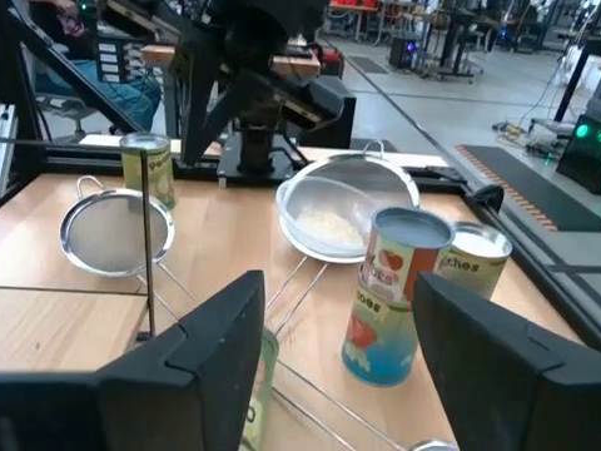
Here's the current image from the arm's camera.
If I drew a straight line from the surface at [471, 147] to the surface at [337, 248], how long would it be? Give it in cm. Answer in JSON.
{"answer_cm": 398.3}
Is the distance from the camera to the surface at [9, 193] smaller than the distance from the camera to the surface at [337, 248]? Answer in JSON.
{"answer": false}
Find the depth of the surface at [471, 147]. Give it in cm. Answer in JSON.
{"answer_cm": 400.2}
